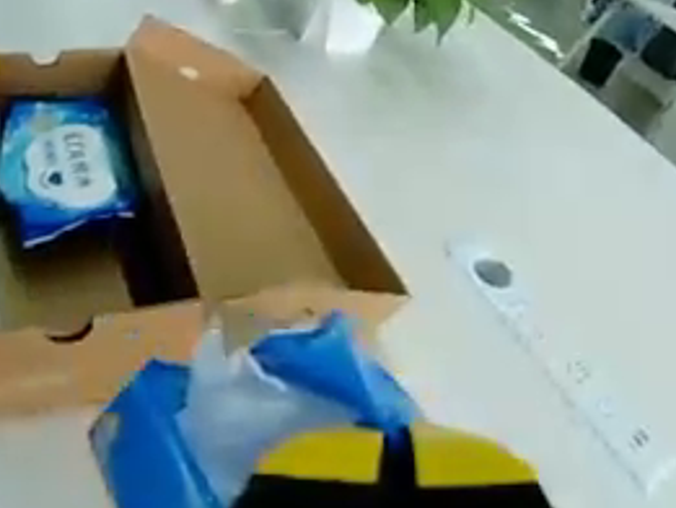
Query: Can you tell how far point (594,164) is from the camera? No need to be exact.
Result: 76 cm
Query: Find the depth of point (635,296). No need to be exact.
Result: 55 cm
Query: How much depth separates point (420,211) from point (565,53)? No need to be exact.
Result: 322 cm
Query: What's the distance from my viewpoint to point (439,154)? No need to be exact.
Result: 65 cm
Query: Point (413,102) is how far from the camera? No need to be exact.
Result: 72 cm
